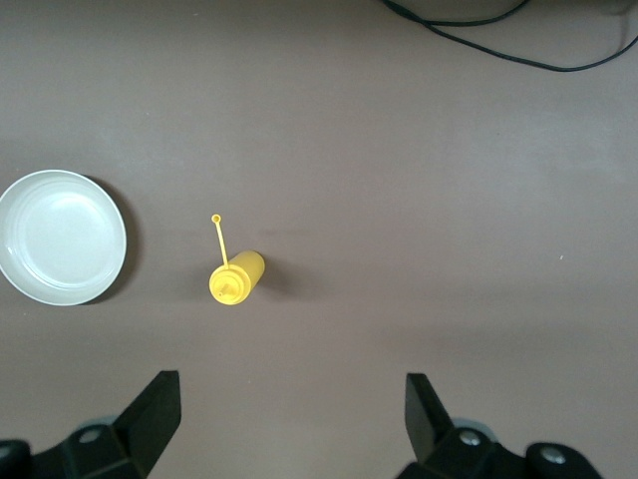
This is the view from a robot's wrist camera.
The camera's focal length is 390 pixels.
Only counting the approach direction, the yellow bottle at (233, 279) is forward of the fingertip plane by 0.270 m.
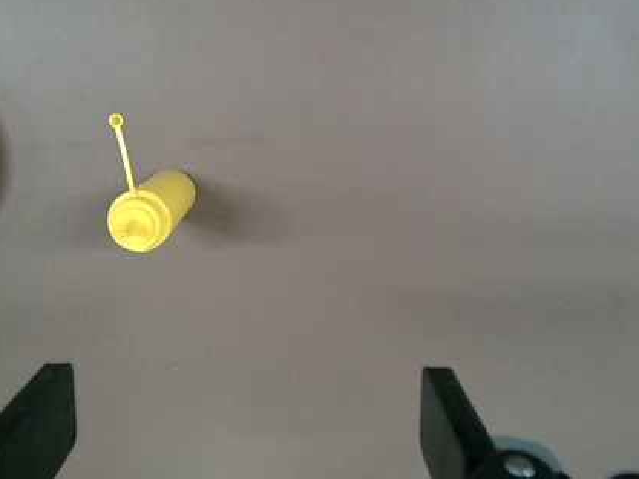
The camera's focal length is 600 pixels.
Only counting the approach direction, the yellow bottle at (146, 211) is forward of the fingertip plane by 0.276 m.
